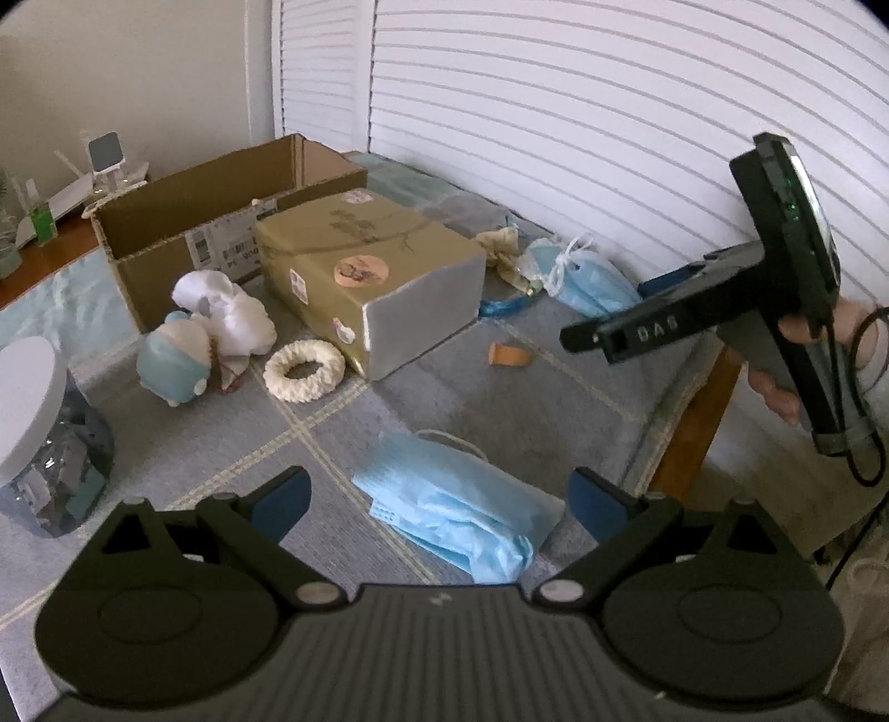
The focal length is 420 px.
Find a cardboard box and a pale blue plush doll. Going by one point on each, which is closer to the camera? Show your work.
Cardboard box: pixel (371, 274), depth ≈ 21.5 cm
Pale blue plush doll: pixel (174, 357), depth ≈ 19.3 cm
Depths: 19.3 < 21.5
Answer: pale blue plush doll
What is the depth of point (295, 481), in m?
0.12
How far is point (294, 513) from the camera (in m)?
0.12
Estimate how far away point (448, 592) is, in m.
0.06
